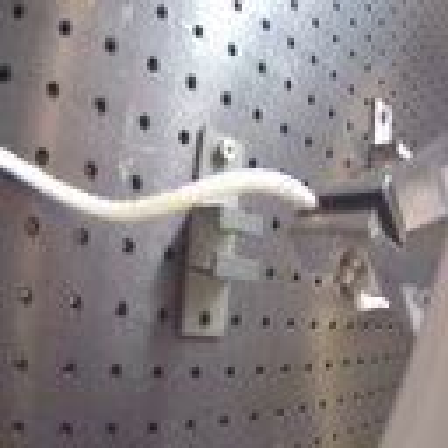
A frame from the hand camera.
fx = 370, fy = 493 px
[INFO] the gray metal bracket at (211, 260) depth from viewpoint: 18.2 centimetres.
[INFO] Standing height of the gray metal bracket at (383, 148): 2.8 centimetres.
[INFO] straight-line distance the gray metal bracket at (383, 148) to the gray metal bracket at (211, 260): 20.0 centimetres.
